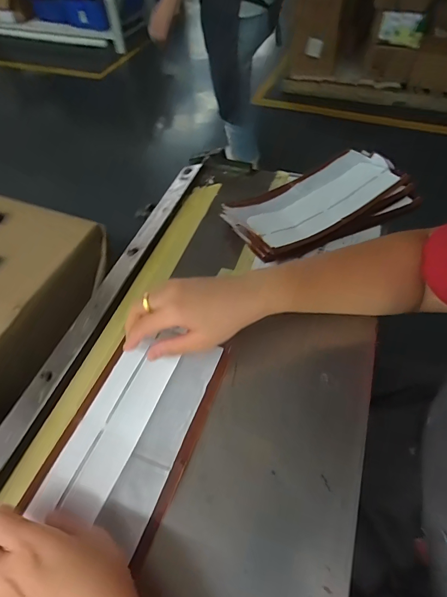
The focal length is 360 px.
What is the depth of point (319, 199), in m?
0.447
